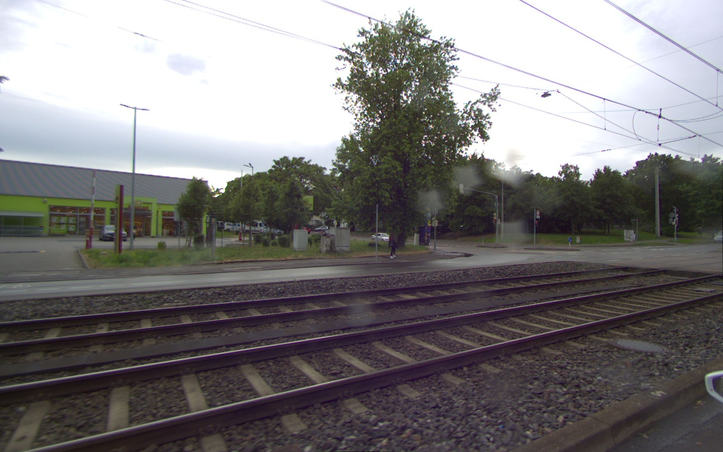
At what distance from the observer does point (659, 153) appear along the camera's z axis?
60863 millimetres

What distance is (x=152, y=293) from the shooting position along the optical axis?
8.18 metres

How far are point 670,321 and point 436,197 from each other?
64.5ft

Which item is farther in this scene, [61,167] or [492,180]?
[492,180]

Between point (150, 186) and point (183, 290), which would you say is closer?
point (183, 290)

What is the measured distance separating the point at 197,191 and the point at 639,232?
59314mm

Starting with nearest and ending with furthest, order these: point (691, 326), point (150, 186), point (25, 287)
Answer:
point (691, 326) → point (25, 287) → point (150, 186)

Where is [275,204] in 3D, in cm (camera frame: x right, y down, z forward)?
(-928, -238, 3857)

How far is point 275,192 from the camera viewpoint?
3922 cm

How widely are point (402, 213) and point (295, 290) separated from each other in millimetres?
17502

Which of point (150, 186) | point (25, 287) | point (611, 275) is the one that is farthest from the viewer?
point (150, 186)

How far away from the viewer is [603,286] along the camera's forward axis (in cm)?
1091

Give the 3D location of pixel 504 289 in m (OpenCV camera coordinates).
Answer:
(3.84, 1.60, 10.12)

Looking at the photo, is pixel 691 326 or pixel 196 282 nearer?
pixel 691 326

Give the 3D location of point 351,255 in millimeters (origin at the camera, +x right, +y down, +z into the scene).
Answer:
(-733, 1441, 21154)

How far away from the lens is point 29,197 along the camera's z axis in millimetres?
39947

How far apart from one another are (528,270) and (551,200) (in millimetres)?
44192

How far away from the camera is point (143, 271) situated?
47.8ft

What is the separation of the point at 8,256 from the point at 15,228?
3079 centimetres

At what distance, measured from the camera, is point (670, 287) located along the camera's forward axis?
10.9 metres

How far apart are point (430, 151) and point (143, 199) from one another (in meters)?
38.7

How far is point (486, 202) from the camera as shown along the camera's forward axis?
60.5 meters

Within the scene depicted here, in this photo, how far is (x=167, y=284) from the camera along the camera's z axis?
1031cm
